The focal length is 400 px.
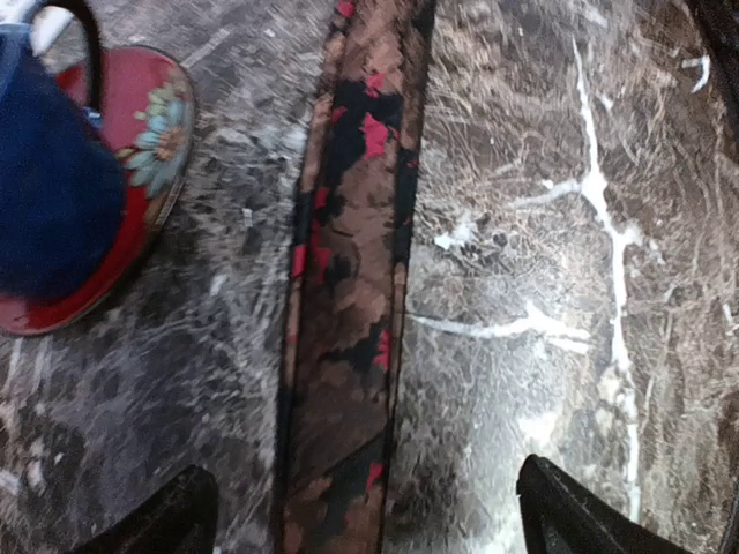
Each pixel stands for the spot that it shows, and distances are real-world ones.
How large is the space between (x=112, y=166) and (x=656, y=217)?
0.788 ft

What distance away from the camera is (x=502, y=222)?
148 millimetres

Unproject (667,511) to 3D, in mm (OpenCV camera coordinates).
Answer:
(132, 100, 113)

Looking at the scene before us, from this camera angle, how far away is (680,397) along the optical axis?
125 millimetres

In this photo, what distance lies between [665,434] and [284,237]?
179 mm

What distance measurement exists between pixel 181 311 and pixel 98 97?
10.7 centimetres

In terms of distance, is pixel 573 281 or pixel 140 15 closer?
pixel 573 281

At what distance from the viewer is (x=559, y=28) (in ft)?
0.581

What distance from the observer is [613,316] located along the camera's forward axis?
13.6 centimetres

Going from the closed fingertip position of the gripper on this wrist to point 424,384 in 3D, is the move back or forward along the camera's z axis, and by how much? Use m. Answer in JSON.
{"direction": "forward", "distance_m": 0.042}

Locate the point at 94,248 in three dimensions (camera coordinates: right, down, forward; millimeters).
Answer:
(-105, -12, 133)

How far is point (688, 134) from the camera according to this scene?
15.7 centimetres

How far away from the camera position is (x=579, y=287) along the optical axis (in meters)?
0.140

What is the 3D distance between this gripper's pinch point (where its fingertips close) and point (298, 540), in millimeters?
43

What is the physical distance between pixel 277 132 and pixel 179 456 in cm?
14.0

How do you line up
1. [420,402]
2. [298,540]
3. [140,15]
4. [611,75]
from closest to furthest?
[298,540] → [420,402] → [611,75] → [140,15]

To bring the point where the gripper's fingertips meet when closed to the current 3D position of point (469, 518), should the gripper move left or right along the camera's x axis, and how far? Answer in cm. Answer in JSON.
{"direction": "right", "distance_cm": 3.7}

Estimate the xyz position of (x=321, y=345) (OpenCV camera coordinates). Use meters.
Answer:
(-0.013, 0.022, 0.130)

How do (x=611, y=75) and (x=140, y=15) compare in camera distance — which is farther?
(x=140, y=15)

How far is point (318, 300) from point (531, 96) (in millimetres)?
138

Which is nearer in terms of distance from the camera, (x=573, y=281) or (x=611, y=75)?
(x=573, y=281)

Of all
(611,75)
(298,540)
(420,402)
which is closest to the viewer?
(298,540)

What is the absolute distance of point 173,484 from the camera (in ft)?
0.254

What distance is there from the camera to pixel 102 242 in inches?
5.37

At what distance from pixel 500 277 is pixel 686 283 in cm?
9.6

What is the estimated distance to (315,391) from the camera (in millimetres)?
125

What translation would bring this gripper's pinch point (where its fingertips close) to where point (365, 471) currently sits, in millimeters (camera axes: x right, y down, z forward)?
(-1, 8, 24)
